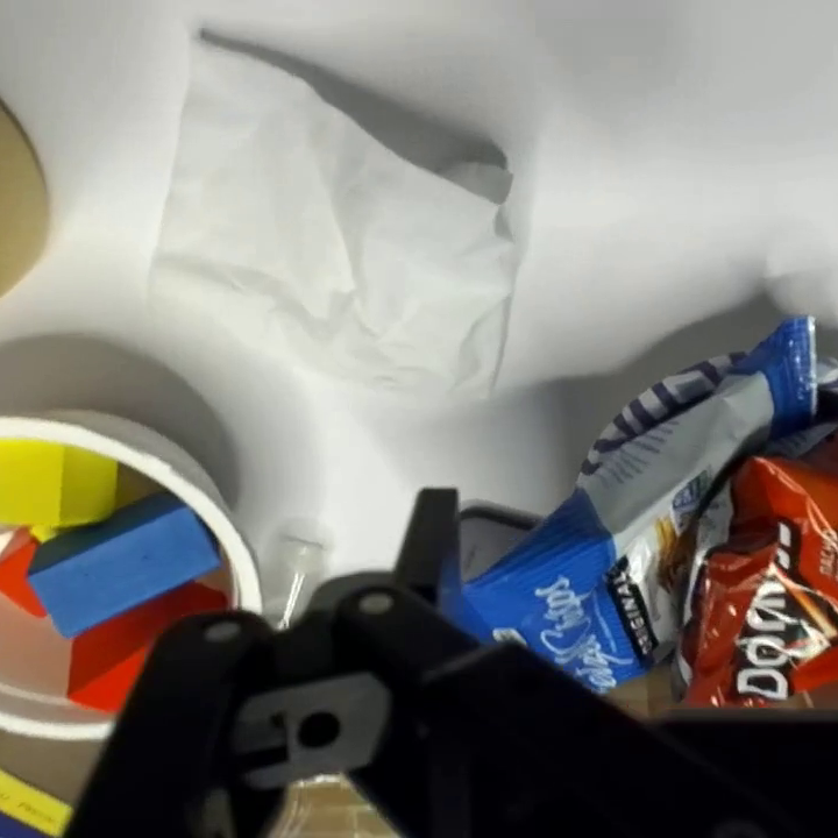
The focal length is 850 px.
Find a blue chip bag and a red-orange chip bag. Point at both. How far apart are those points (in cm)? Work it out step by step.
Blue chip bag: pixel (570, 597), depth ≈ 29.9 cm
Red-orange chip bag: pixel (799, 606), depth ≈ 30.9 cm
Gap across the image ≈ 8.3 cm
Depth gap = 30.9 - 29.9 = 1.0 cm
Straight-line distance = √(gap across the image² + depth gap²) = √(8.3² + 1.0²) = 8.4 cm
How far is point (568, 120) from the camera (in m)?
0.312
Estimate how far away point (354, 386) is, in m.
0.358
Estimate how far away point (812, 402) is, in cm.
31.3
